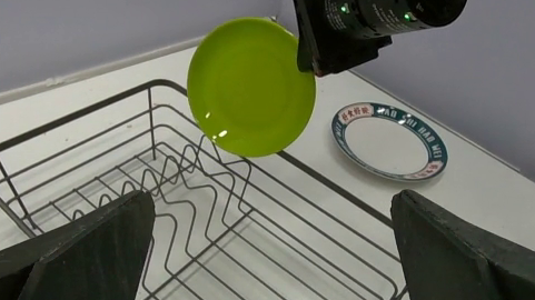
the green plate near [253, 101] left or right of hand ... Left.
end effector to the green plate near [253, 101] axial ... 0.26m.
